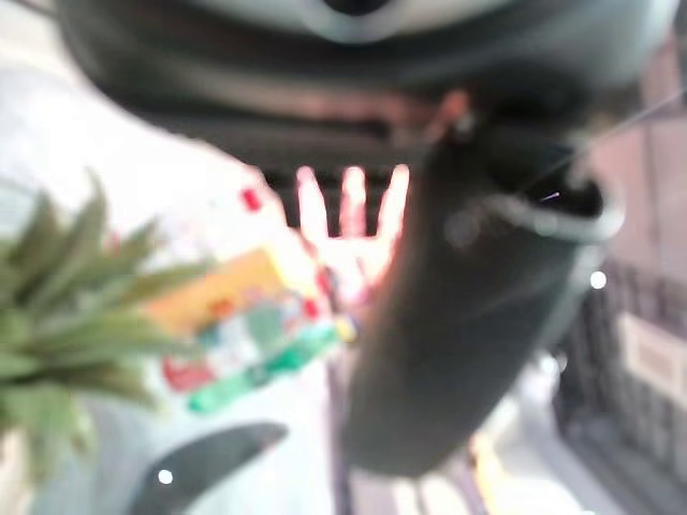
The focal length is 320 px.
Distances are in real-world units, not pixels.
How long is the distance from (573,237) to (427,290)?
0.080 feet

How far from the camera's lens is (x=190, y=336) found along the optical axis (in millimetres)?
308

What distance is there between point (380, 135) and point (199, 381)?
1.042ft

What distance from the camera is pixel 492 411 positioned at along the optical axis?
0.216ft

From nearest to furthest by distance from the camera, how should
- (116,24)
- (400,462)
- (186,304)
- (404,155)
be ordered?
(116,24) → (404,155) → (400,462) → (186,304)

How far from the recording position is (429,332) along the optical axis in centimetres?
6.3

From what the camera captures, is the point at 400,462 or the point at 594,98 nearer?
the point at 594,98

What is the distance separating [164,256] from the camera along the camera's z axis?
26.2 centimetres

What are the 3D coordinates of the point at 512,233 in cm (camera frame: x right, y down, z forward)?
(2.2, -0.5, 4.7)

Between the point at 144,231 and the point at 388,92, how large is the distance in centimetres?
14.5

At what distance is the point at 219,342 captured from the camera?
1.008 ft

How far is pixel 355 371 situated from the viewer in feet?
0.271

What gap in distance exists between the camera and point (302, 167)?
0.242 feet

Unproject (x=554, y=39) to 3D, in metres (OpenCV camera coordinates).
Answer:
(0.024, -0.028, 0.040)

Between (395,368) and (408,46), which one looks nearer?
(408,46)

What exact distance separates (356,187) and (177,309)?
0.262m

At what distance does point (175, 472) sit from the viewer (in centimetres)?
29.0

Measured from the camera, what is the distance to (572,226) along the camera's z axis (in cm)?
4.4

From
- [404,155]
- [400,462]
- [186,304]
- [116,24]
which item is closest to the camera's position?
[116,24]

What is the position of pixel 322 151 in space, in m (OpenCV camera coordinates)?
(-0.007, -0.023, 0.062)

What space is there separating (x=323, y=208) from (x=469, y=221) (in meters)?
0.097

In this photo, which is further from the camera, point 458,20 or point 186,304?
point 186,304

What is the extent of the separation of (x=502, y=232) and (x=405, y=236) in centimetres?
2.1
